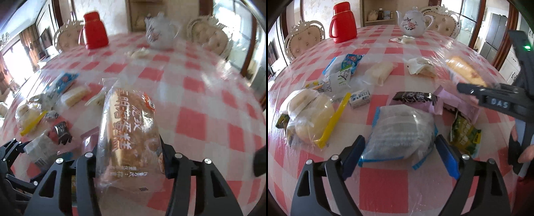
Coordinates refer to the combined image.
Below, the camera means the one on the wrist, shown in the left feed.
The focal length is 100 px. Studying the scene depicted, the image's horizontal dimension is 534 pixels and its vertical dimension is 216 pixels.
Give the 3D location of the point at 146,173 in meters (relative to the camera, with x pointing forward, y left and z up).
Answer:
(0.066, -0.010, -0.048)

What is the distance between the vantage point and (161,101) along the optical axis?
0.182 meters

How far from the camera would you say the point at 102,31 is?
40.0 centimetres

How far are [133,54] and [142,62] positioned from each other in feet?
0.174

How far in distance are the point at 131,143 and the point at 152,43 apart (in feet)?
1.304

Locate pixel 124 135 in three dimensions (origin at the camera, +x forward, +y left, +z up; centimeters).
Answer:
(7.9, 0.7, -2.0)

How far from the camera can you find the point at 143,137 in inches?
3.28

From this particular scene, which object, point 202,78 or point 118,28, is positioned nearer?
point 202,78

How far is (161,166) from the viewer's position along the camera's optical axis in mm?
73

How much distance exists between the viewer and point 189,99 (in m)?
0.178

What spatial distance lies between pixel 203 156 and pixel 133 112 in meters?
0.120

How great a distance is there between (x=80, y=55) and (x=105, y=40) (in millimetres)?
155

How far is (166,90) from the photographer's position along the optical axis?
0.650 ft

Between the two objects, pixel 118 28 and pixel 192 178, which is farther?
pixel 118 28

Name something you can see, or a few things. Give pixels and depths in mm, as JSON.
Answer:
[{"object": "slippery cake packet", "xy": [130, 126], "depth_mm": 84}]

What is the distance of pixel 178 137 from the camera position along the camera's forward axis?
0.441ft

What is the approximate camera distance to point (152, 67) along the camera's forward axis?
0.261 m

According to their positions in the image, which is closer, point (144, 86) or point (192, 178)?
point (192, 178)
